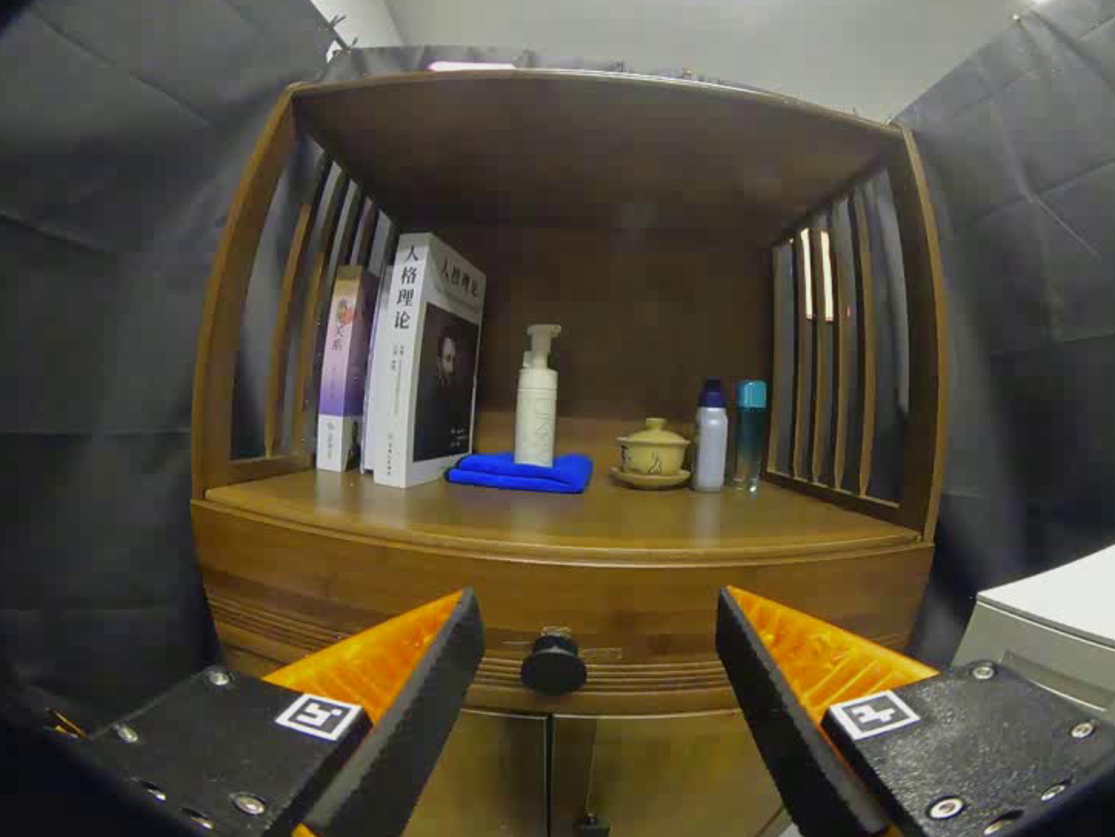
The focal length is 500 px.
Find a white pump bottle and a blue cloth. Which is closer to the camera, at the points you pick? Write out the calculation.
White pump bottle: at (532, 380), depth ≈ 54.0 cm
Blue cloth: at (485, 468), depth ≈ 48.2 cm
Compare the depths: 48.2 < 54.0
Closer: blue cloth
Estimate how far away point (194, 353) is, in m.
0.732
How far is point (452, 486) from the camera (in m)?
0.456
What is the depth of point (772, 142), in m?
0.385
